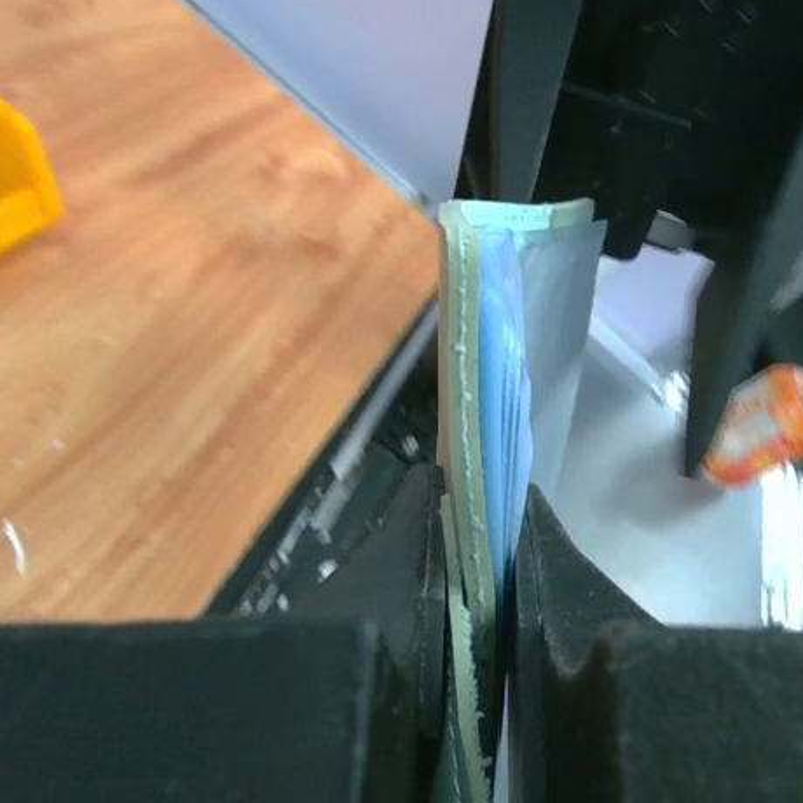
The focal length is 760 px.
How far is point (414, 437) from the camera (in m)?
0.67
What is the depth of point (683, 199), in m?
0.22
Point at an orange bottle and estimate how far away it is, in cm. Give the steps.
Location: (786, 402)
Edges: (757, 376), (799, 460)
Size in pixels = √((799 - 757)² + (460 - 376)²) = 94 px
Real size ≈ 10.8 cm
Distance from the camera = focal length × real size / size in pixels = 760 × 10.8 / 94 = 87.3 cm
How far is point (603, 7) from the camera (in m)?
0.18
